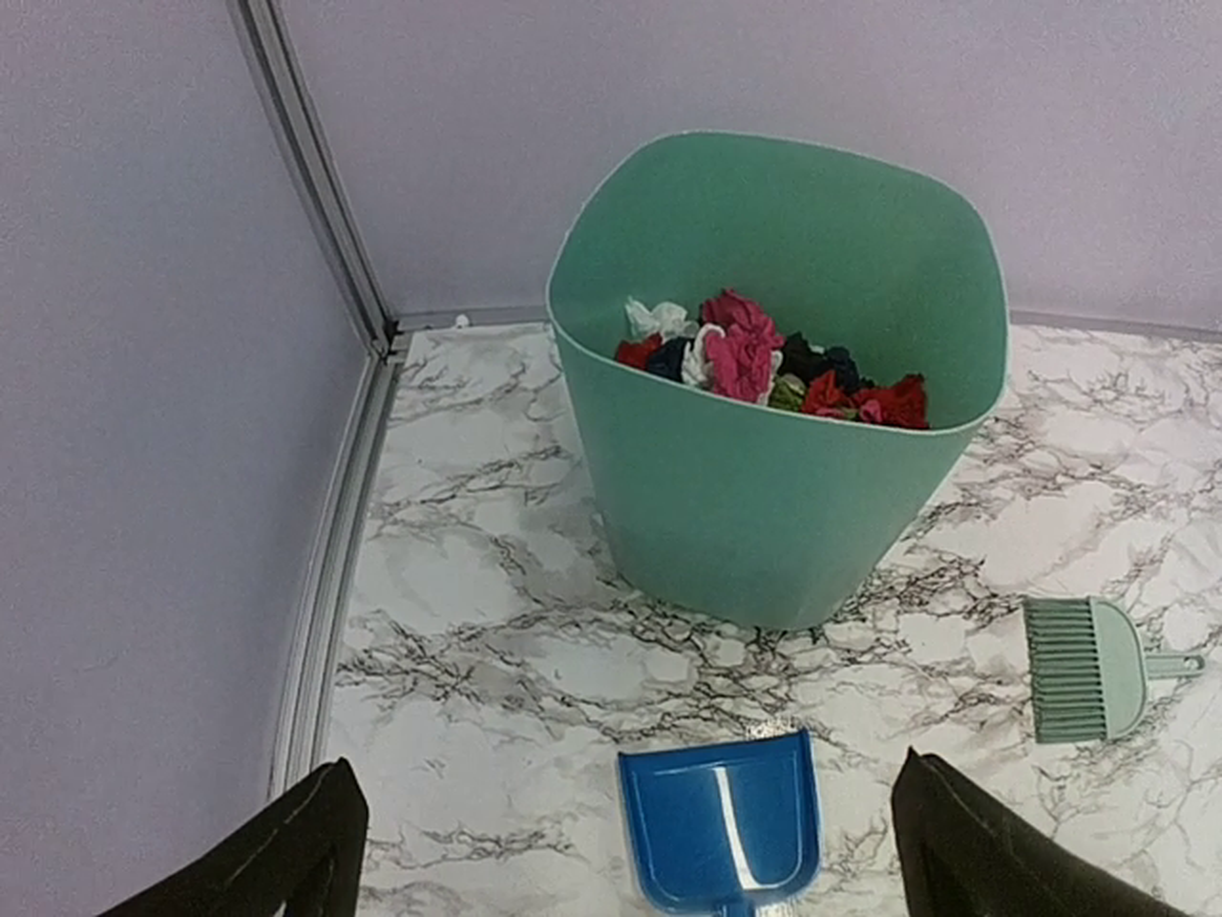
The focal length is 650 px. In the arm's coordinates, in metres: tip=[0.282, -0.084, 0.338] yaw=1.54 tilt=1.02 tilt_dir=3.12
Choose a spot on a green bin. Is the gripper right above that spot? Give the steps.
Green bin: pixel (764, 507)
Where the gripper would land: (648, 843)
Gap right in the image ≈ 0.058 m
Gap up in the image ≈ 0.137 m
Image right, in the arm's axes = (cos(yaw), sin(yaw)) = (cos(1.54), sin(1.54)) = (0.031, 1.000)
Image up, in the arm's axes = (-sin(yaw), cos(yaw)) = (-1.000, 0.031)
Move = gap right × image right + gap up × image up = 0.058 × (0.031, 1.000) + 0.137 × (-1.000, 0.031) = (-0.135, 0.062) m
New position = tip + move = (0.282, -0.084) + (-0.135, 0.062) = (0.147, -0.022) m
Length of the move = √((-0.135)² + 0.062²) = 0.149 m
Lined up (within 0.02 m)? 0.149 ≥ 0.02, so no
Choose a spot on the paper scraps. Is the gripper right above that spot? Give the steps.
Paper scraps: pixel (749, 360)
Where the gripper would land: (648, 843)
Gap right in the image ≈ 0.065 m
Gap up in the image ≈ 0.236 m
Image right, in the arm's axes = (cos(yaw), sin(yaw)) = (cos(1.54), sin(1.54)) = (0.031, 1.000)
Image up, in the arm's axes = (-sin(yaw), cos(yaw)) = (-1.000, 0.031)
Move = gap right × image right + gap up × image up = 0.065 × (0.031, 1.000) + 0.236 × (-1.000, 0.031) = (-0.234, 0.072) m
New position = tip + move = (0.282, -0.084) + (-0.234, 0.072) = (0.048, -0.012) m
Length of the move = √((-0.234)² + 0.072²) = 0.245 m
Lined up (within 0.02 m)? 0.245 ≥ 0.02, so no
